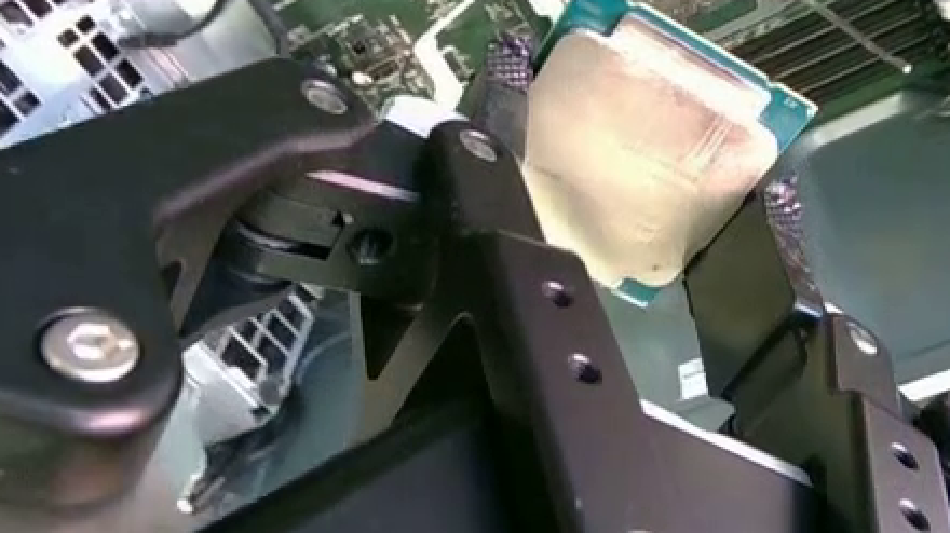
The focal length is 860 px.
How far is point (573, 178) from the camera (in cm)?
14.8
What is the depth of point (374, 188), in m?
0.102
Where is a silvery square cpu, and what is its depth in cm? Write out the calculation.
Pixel: (644, 152)
Endpoints: (529, 86), (735, 209)
Span in pixels = √((735 − 529)² + (209 − 86)²) = 240 px
Actual span ≈ 4.2 cm
Depth = focal length × actual span ÷ span in pixels = 860 × 4.2 ÷ 240 = 15.1 cm
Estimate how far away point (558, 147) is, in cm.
14.4
